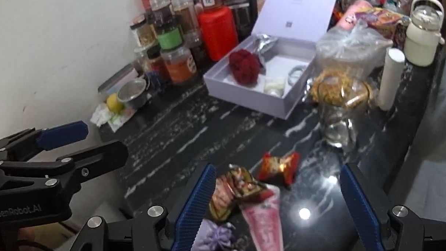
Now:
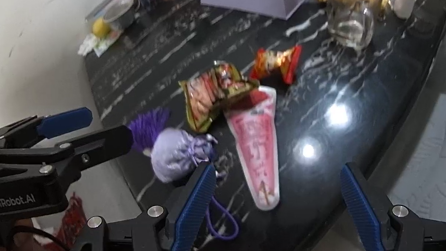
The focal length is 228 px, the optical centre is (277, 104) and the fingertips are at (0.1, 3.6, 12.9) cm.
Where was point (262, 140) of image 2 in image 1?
[270, 228]
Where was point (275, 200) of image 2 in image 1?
out of view
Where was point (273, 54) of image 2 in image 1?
[277, 161]
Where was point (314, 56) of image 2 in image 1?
[309, 156]
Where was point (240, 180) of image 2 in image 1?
out of view
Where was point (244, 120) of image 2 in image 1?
[255, 213]
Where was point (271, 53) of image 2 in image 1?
[275, 160]
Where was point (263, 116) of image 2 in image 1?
[270, 209]
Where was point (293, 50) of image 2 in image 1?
[293, 156]
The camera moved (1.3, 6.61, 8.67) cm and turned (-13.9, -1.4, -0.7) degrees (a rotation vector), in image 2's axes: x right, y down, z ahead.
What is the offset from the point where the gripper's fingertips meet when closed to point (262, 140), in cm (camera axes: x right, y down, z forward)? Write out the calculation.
Same point in image 1: (270, 228)
Lens distortion: too large to triangulate
Depth ≈ 24.8 cm
Right of the camera = (x − centre x) × depth ÷ focal length = (262 − 277) × 24.8 ÷ 228 = -1.6 cm
Down from the camera = (y − centre y) × depth ÷ focal length = (140 − 104) × 24.8 ÷ 228 = 3.9 cm
From the fingertips = (right, down, depth) − fingertips = (-1.6, 3.9, 24.8) − (0.1, 3.6, 12.9) = (-1.7, 0.3, 11.9) cm
Between the fingers? no
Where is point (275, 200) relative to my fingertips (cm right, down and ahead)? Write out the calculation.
Same point in image 1: out of view, so can't triangulate
Depth ≈ 20.9 cm
Right of the camera ≈ -0.2 cm
Down from the camera ≈ 9.5 cm
From the fingertips = (right, down, depth) − fingertips = (-0.2, 9.5, 20.9) − (0.1, 3.6, 12.9) = (-0.3, 5.9, 8.0) cm
Between the fingers? no
